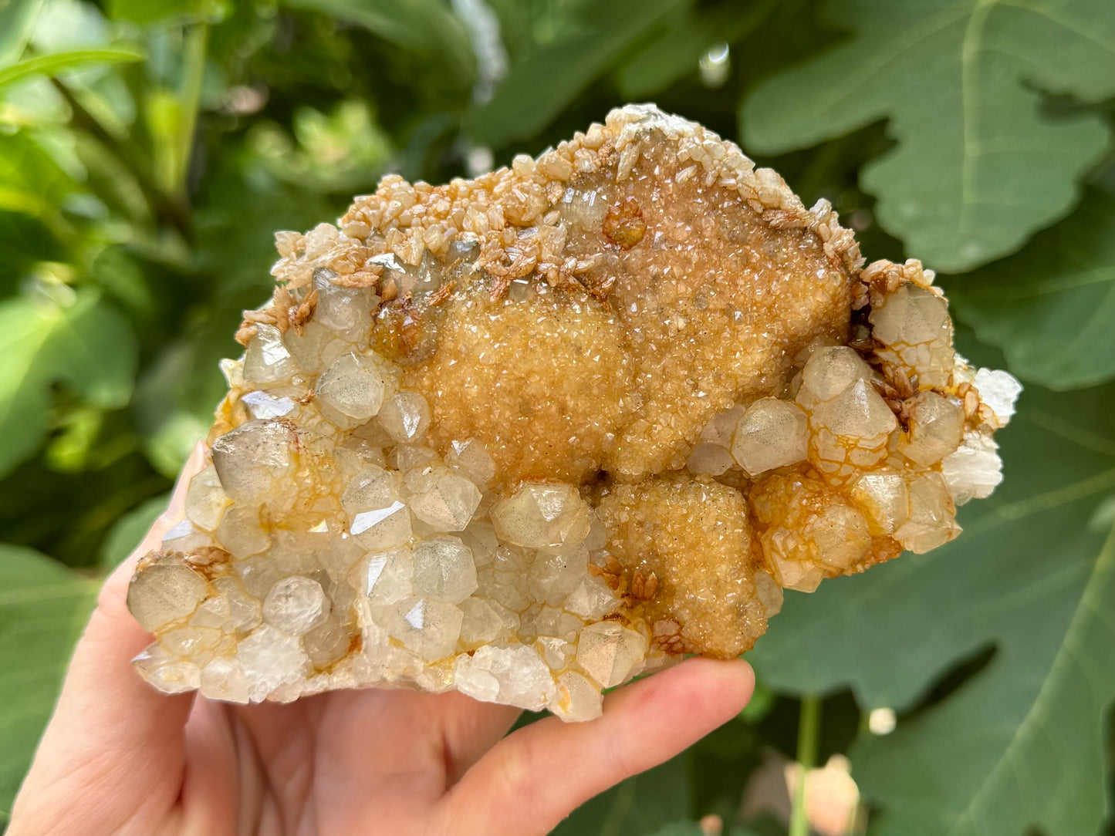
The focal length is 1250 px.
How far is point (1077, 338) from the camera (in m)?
0.259
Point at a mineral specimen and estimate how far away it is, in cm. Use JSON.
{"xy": [563, 433], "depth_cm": 20.8}
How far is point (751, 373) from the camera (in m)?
0.209
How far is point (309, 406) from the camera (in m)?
0.208
